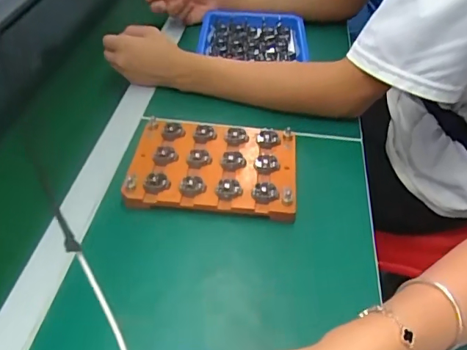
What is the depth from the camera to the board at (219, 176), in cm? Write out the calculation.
Edge pixels: (129, 165), (296, 181)
True span parallel to the image plane ≈ 20.1 cm
Span in the image = √((296 − 129)² + (181 − 165)²) = 168 px
Focal length ≈ 460 px
Depth = focal length × true span / span in the image = 460 × 20.1 / 168 = 55.0 cm
